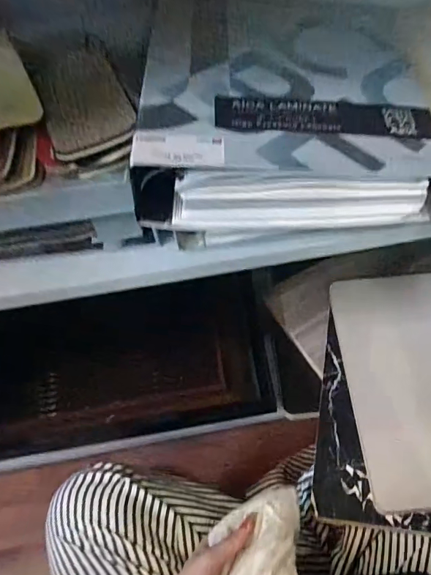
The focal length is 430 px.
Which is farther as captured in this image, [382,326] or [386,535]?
[382,326]

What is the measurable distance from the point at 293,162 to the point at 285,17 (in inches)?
9.76

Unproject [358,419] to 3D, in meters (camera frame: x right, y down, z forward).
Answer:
(0.190, 0.175, 0.526)

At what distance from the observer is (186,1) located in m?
0.552

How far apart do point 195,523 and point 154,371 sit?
22.8 cm

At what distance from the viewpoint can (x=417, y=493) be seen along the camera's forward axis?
446mm

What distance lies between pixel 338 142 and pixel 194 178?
0.121 metres

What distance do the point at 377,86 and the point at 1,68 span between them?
0.376 metres

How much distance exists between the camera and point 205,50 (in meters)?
0.467

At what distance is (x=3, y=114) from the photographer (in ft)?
1.526

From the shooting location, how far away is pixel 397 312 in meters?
0.605

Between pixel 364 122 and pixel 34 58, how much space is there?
341mm

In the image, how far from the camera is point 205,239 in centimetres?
43.2

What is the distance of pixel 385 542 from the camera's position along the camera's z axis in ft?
1.405

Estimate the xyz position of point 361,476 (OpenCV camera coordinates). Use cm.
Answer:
(17.8, 23.0, 47.3)

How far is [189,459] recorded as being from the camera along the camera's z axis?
0.663 metres

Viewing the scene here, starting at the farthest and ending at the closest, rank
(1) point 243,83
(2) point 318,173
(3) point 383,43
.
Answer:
(3) point 383,43 > (1) point 243,83 > (2) point 318,173

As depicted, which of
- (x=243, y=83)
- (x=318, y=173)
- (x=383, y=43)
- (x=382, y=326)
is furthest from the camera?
(x=382, y=326)

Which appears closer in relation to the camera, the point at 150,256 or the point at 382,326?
the point at 150,256

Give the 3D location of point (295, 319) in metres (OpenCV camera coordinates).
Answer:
(0.136, 0.057, 0.704)

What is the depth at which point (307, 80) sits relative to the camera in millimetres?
431

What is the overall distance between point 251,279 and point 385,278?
8.50 inches

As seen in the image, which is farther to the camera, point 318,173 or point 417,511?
point 417,511
